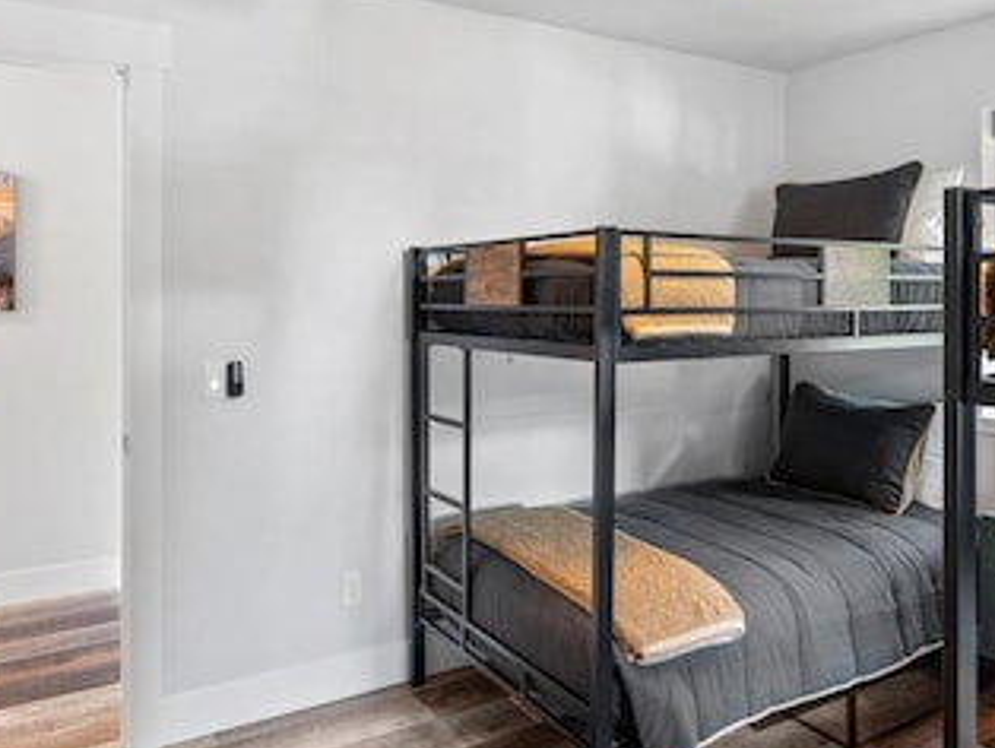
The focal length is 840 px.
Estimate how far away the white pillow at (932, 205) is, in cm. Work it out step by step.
Endpoints: (955, 166), (925, 255)
True size ≈ 36.3 cm
Size in pixels = sqrt((955 - 925)^2 + (255 - 166)^2) = 94 px
Depth = focal length * true size / size in pixels = 840 * 36.3 / 94 = 324.4 cm
